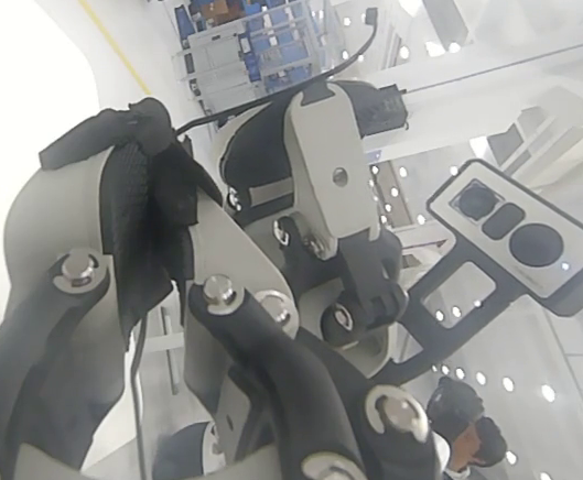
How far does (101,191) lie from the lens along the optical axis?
105 millimetres

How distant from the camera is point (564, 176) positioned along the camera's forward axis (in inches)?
250.59

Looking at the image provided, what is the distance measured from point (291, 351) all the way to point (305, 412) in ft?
0.038

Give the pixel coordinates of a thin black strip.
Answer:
(140, 440)

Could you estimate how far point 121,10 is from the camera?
331.0 cm

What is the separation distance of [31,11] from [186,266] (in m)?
0.638

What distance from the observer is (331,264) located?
0.759 ft

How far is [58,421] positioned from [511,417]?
7.660 meters

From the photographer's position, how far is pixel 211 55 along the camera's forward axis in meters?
5.442

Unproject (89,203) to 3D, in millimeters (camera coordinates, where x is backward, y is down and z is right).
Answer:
(-103, -8, -46)

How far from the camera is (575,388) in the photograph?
6838mm

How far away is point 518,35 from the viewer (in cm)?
577.2

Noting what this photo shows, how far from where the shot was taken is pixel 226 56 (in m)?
5.485

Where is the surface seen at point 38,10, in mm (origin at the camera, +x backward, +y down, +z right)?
(-576, -316, -347)
